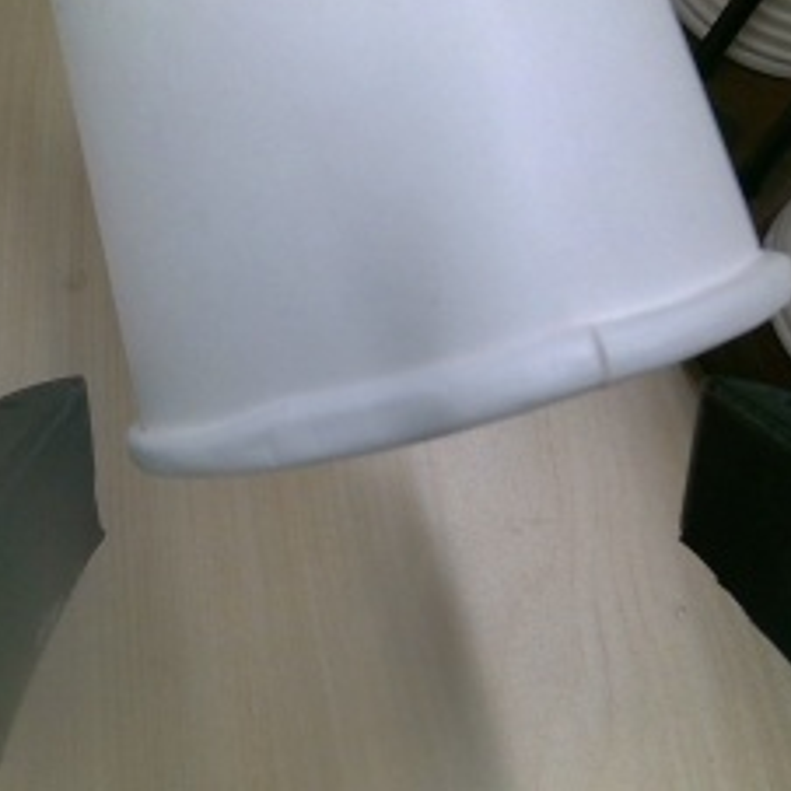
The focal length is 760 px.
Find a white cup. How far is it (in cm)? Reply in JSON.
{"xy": [428, 236], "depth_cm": 6.5}
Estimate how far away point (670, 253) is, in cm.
6.6
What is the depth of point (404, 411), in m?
0.06
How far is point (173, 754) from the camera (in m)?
0.15
